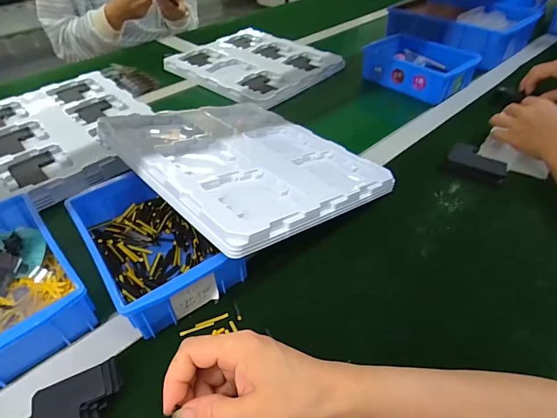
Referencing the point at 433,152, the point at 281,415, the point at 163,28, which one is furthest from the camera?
the point at 163,28

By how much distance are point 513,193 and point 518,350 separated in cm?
24.2

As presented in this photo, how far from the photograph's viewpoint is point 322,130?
3.257 ft

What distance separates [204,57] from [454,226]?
70.1cm

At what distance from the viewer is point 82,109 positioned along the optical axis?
67.3 centimetres

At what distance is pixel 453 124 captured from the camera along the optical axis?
0.65m

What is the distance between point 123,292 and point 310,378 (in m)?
0.23

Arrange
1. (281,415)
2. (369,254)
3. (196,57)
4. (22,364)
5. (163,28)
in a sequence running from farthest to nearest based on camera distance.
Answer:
(163,28) → (196,57) → (369,254) → (22,364) → (281,415)

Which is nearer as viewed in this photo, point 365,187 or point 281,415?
point 281,415

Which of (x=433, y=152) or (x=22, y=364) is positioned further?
(x=433, y=152)

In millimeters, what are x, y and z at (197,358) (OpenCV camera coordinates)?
(-55, 101, 246)

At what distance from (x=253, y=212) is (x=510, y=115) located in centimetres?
45.6

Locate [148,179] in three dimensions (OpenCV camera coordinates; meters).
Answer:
(-0.151, -0.035, 0.423)

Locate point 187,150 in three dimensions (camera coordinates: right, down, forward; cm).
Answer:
(-12.1, -7.9, 48.6)

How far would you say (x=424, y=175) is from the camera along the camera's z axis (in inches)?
21.58

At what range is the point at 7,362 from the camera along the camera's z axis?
32.5 cm

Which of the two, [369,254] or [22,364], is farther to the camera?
[369,254]

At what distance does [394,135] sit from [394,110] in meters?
0.21

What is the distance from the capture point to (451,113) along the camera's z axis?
0.70m

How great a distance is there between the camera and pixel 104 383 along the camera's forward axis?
30.5 cm

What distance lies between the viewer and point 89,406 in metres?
0.29

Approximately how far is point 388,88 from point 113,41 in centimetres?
77.0

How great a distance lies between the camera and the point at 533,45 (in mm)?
1026
